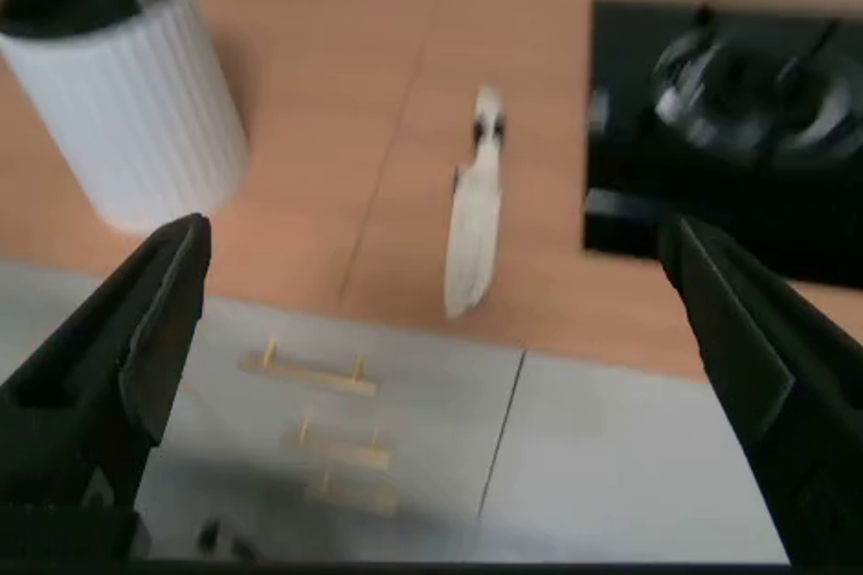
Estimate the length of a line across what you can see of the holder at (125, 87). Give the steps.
True span ≈ 13.8 cm
Endpoints: (45, 122), (214, 50)
Apparent span = √((214 - 45)² + (122 - 50)²) = 184 px
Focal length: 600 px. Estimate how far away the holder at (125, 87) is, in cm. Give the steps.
Distance from the camera = focal length × true span / apparent span = 600 × 13.8 / 184 = 45.0 cm
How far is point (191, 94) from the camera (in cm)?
47.9
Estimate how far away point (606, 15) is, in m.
0.724
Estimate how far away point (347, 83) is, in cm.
67.3
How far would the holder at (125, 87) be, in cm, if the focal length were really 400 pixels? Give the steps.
Distance from the camera = focal length × true span / apparent span = 400 × 13.8 / 184 = 30.0 cm
